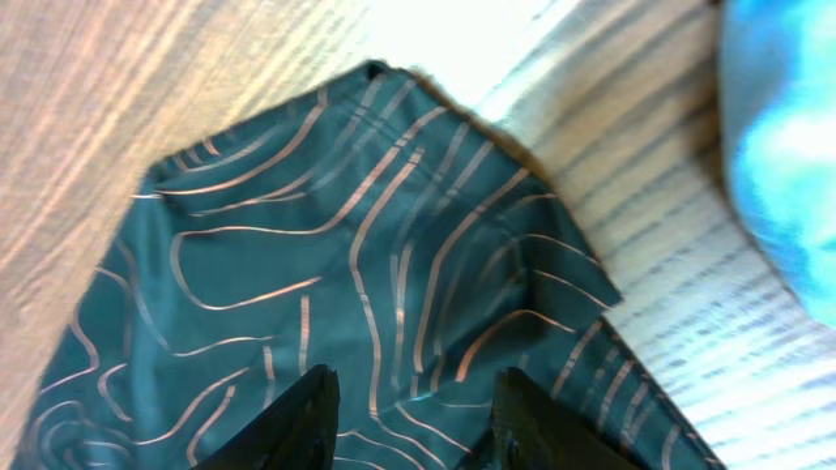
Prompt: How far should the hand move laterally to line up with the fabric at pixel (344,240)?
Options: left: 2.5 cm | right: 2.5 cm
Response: left: 2.5 cm

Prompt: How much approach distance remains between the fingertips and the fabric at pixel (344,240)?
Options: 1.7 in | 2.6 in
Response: 2.6 in

